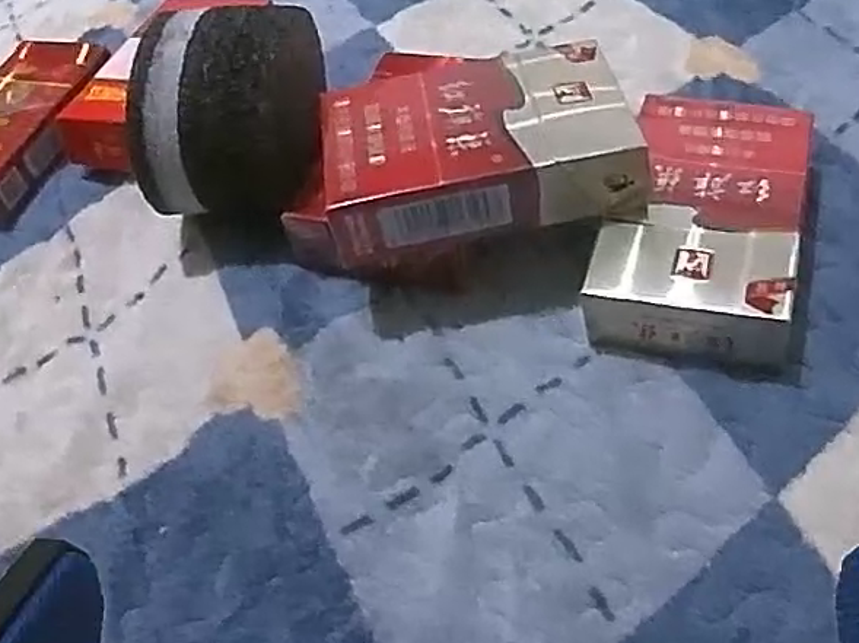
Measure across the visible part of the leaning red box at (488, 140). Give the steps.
Physical size ≈ 8.9 cm
Edge pixels: (318, 181), (635, 106)
Size in pixels = sqrt((635 - 318)^2 + (181 - 106)^2) = 326 px
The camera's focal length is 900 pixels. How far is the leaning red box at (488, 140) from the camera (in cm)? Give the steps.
Distance = focal length * physical size / size in pixels = 900 * 8.9 / 326 = 24.6 cm
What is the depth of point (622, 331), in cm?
24.0
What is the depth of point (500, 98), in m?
0.252
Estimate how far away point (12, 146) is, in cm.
32.2
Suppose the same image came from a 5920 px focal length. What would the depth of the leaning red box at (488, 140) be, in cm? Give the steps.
Distance = focal length * physical size / size in pixels = 5920 * 8.9 / 326 = 161.6 cm
